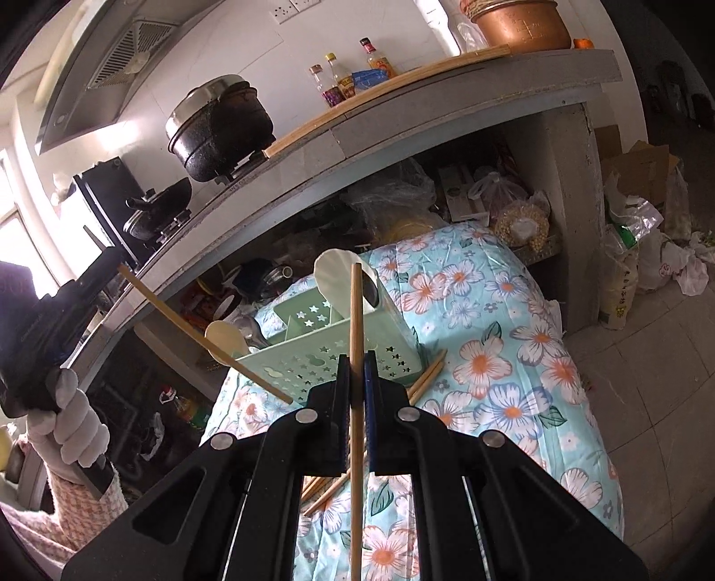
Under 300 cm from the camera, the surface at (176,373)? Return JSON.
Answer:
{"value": true}
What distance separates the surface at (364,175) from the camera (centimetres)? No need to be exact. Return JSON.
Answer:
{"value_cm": 46}
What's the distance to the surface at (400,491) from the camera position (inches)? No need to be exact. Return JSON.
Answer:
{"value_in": 8}
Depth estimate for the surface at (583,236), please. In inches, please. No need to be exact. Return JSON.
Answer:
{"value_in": 18}
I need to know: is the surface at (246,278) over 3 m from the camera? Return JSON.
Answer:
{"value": false}
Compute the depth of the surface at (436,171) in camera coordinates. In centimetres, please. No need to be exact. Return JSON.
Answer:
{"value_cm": 79}
